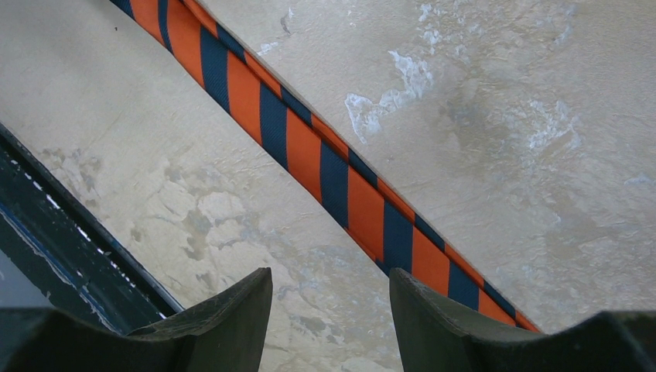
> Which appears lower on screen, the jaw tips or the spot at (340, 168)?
In the shot, the jaw tips appear lower than the spot at (340, 168).
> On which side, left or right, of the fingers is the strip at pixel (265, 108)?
Measured against the claw, the strip at pixel (265, 108) lies left.
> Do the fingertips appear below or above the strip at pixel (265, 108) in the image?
In the image, the fingertips are below the strip at pixel (265, 108).
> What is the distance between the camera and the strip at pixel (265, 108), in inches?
Along the camera's viewing axis, the strip at pixel (265, 108) is 8.8 inches out.
